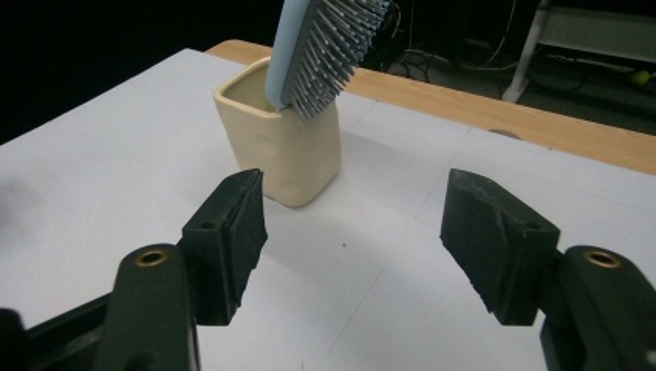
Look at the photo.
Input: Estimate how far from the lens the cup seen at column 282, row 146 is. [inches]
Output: 10.2in.
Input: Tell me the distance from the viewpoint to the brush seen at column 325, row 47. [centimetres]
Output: I'd estimate 19.1cm.
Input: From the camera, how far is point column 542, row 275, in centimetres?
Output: 7.0cm, roughly.
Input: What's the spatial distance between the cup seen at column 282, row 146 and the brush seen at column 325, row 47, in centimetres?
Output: It comes to 8.9cm.
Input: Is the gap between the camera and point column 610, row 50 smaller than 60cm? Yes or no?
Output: No
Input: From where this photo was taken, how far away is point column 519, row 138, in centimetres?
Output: Roughly 38.3cm.
